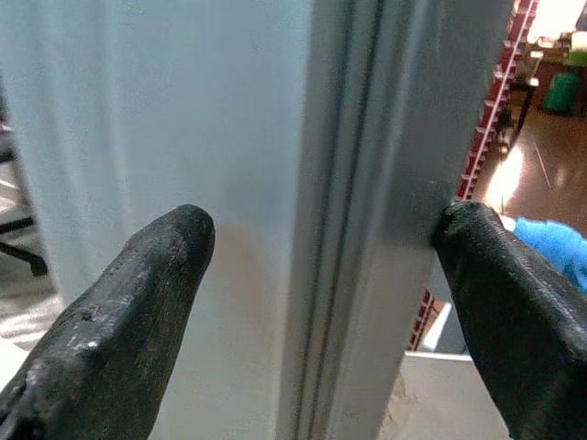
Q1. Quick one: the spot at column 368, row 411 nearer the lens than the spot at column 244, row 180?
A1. No.

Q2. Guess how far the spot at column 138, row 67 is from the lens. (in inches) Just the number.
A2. 4.1

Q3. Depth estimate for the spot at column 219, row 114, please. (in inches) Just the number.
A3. 3.8

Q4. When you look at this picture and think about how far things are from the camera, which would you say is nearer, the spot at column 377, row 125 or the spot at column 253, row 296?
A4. spot at column 377, row 125

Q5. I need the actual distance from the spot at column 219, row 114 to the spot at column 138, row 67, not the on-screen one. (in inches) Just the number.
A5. 1.2

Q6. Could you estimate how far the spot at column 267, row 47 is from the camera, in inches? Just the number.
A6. 3.2

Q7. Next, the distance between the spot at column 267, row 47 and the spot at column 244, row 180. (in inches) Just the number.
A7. 1.3

